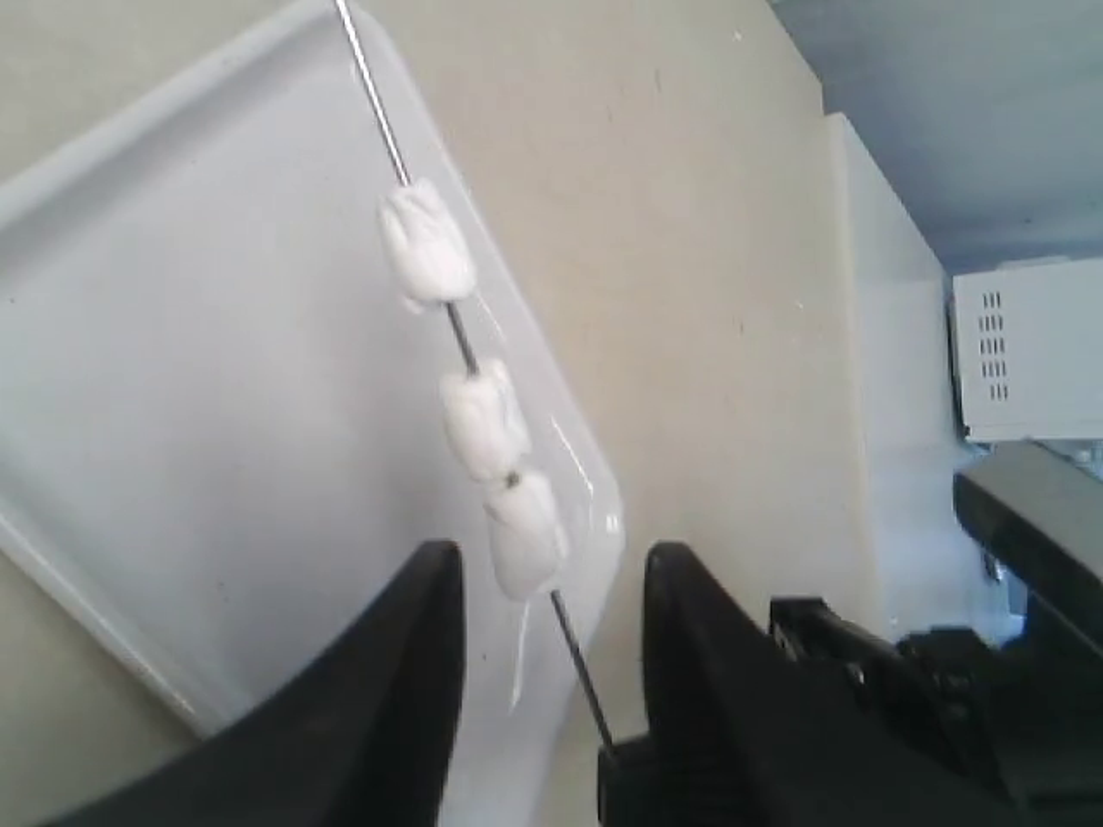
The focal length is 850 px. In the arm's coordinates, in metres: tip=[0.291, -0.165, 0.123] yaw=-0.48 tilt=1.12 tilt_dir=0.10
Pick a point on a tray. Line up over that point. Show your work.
Tray: pixel (192, 347)
Spot straight below the gripper: (42, 569)
Gap right in the picture: about 0.033 m
Gap up in the picture: about 0.054 m
Picture right, in the arm's axes = (cos(yaw), sin(yaw)) = (cos(-0.48), sin(-0.48)) = (0.887, -0.462)
Picture up, in the arm's axes = (-sin(yaw), cos(yaw)) = (0.462, 0.887)
Move = gap right * picture right + gap up * picture up = 0.033 * (0.887, -0.462) + 0.054 * (0.462, 0.887) = (0.054, 0.033) m
New position = tip + move = (0.291, -0.165) + (0.054, 0.033) = (0.345, -0.132) m
Distance to move = sqrt(0.054^2 + 0.033^2) = 0.063 m
Lined up before moving (within 0.02 m)? 0.063 >= 0.02, so no
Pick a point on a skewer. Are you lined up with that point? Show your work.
Skewer: pixel (371, 87)
Spot straight below the gripper: (42, 569)
Gap right in the picture: about 0.090 m
Gap up in the picture: about 0.150 m
Picture right, in the arm's axes = (cos(yaw), sin(yaw)) = (cos(-0.48), sin(-0.48)) = (0.887, -0.462)
Picture up, in the arm's axes = (-sin(yaw), cos(yaw)) = (0.462, 0.887)
Move = gap right * picture right + gap up * picture up = 0.090 * (0.887, -0.462) + 0.150 * (0.462, 0.887) = (0.149, 0.091) m
New position = tip + move = (0.291, -0.165) + (0.149, 0.091) = (0.440, -0.074) m
Distance to move = sqrt(0.149^2 + 0.091^2) = 0.175 m
Lined up (within 0.02 m)? 0.175 >= 0.02, so no
